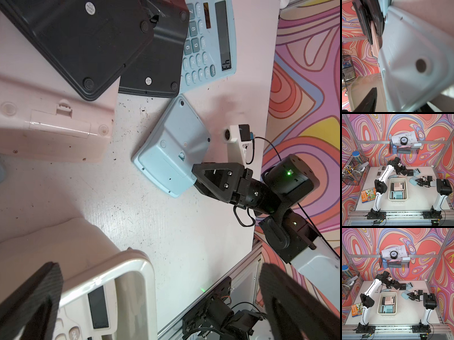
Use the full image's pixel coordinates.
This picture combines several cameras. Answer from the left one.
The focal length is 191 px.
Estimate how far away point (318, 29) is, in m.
0.49
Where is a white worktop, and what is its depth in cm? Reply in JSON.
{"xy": [132, 220], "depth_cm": 32.9}
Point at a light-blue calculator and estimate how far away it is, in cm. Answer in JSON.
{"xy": [172, 147], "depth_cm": 32.4}
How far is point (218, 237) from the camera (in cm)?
51.6
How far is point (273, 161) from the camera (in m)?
0.63
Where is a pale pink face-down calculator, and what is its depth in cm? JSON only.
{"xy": [44, 117], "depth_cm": 18.8}
